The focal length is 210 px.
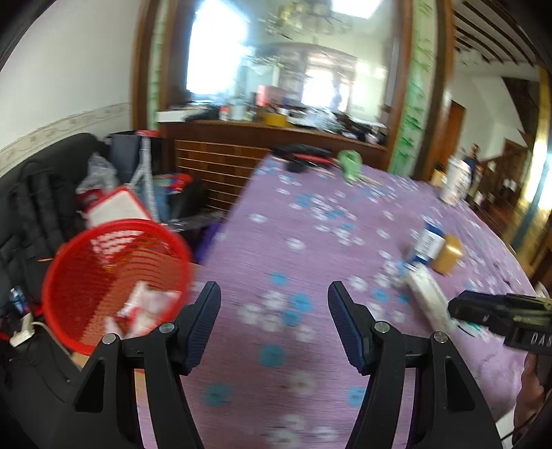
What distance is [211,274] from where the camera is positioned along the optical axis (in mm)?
257

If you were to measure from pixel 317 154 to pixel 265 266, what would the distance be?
496 mm

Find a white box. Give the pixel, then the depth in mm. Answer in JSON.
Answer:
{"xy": [429, 299], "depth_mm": 215}

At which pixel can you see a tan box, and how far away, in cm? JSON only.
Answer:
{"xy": [446, 253], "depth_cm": 27.3}

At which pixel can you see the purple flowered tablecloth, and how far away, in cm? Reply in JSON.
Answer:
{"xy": [293, 224], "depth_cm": 37.7}

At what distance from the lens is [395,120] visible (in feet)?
2.575

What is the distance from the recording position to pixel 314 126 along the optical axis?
89.1cm

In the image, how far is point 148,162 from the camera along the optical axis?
82.5cm

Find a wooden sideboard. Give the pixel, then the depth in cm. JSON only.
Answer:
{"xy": [241, 145], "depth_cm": 93.7}

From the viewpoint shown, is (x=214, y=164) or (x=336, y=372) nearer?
(x=336, y=372)

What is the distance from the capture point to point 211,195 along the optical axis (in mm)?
1139

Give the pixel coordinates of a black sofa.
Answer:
[69,151]

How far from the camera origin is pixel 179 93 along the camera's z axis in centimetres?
99.4

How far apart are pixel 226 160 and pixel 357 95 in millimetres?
771

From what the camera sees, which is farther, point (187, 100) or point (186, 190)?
point (187, 100)

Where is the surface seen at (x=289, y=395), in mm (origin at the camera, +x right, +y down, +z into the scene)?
(13, 148, 148)

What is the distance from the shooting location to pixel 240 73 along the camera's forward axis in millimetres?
929

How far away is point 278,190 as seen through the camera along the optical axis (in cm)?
48.3

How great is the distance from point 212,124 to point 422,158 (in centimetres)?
111.8

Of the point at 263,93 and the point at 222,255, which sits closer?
the point at 222,255

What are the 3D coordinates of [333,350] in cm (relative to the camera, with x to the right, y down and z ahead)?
(6.1, 12.6, 19.1)

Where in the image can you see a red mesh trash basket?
(114, 276)

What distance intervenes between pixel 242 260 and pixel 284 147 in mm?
503
